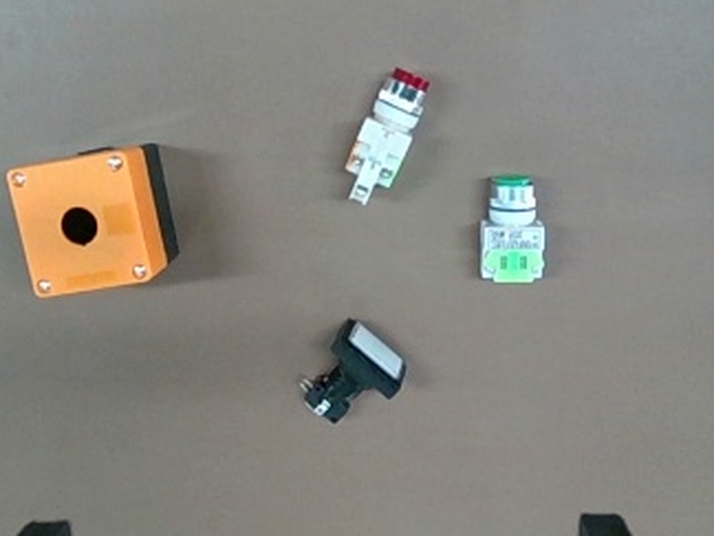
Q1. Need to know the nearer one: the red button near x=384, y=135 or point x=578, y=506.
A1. red button near x=384, y=135

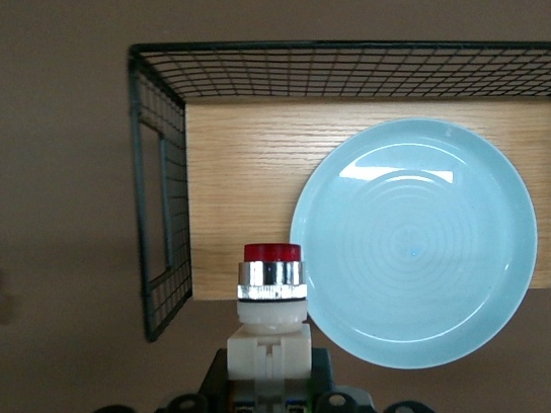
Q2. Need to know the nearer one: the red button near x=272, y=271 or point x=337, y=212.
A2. red button near x=272, y=271

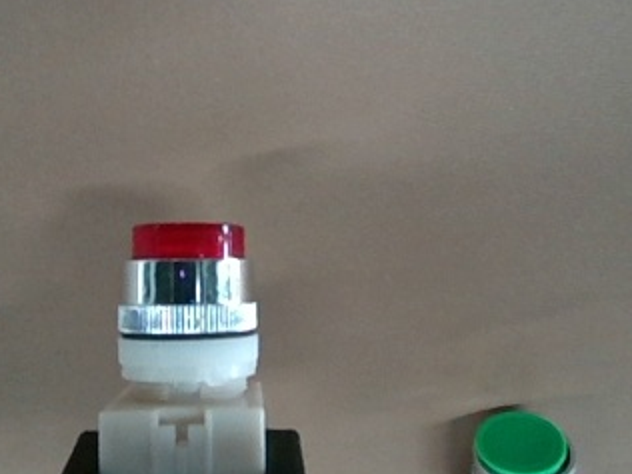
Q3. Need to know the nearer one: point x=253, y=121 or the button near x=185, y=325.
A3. button near x=185, y=325

